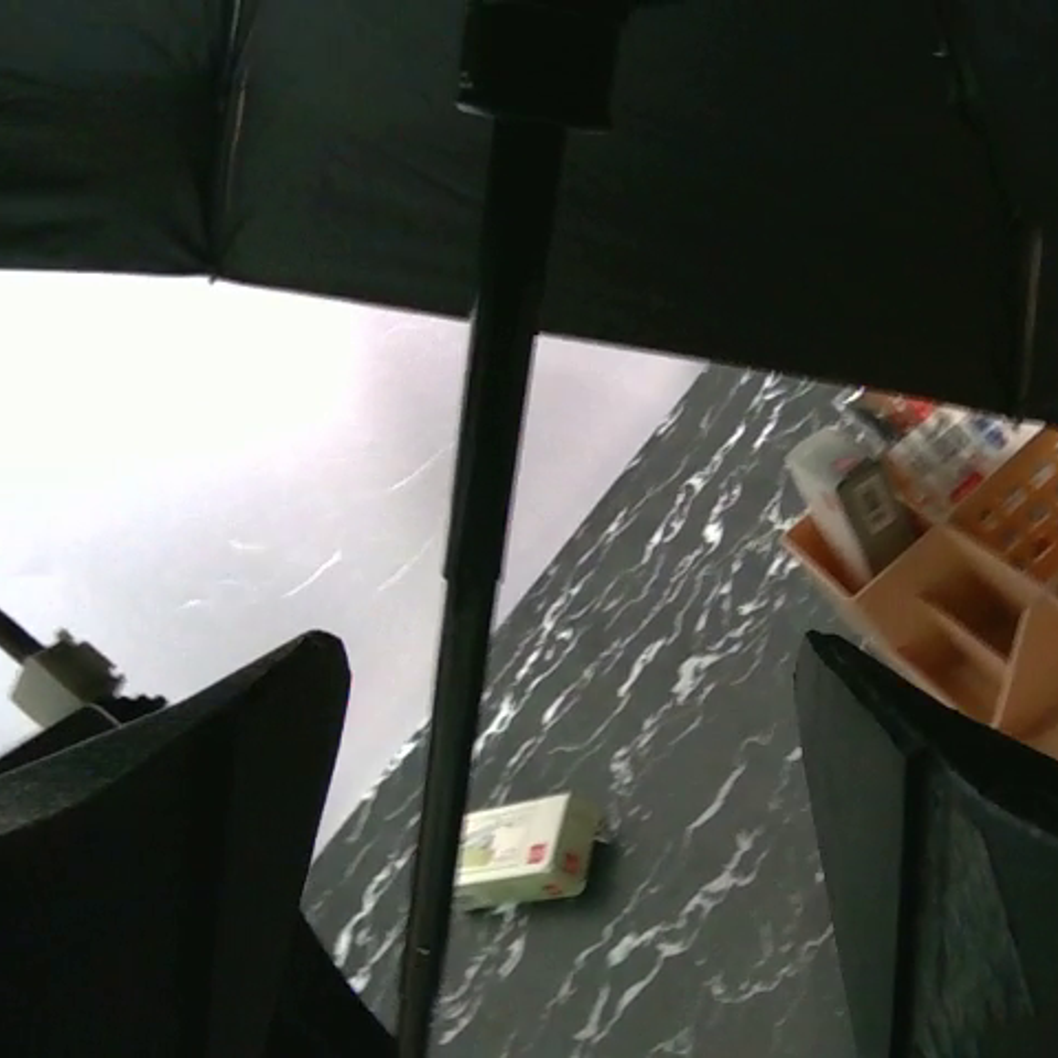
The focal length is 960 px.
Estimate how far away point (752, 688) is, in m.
0.628
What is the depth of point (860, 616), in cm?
51.1
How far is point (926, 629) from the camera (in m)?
0.517
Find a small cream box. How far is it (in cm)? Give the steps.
Position in the image: (527, 851)
Edges: (519, 803), (534, 903)
Size in the image = sqrt((534 - 519)^2 + (903 - 803)^2) = 101 px
Real size: about 6.5 cm
Depth = focal length * real size / size in the image = 960 * 6.5 / 101 = 61.8 cm
